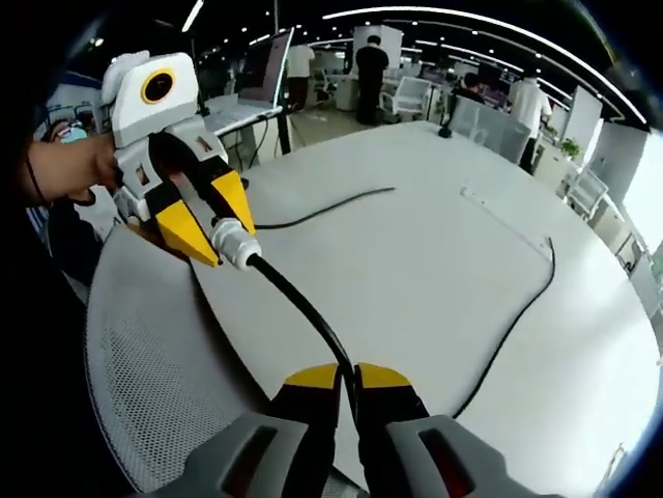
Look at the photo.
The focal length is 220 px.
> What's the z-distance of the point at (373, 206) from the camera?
42.4 cm
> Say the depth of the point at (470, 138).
87.4 cm
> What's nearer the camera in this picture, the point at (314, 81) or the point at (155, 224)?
The point at (155, 224)
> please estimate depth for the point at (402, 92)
203.4 cm
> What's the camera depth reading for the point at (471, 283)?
31.2 cm
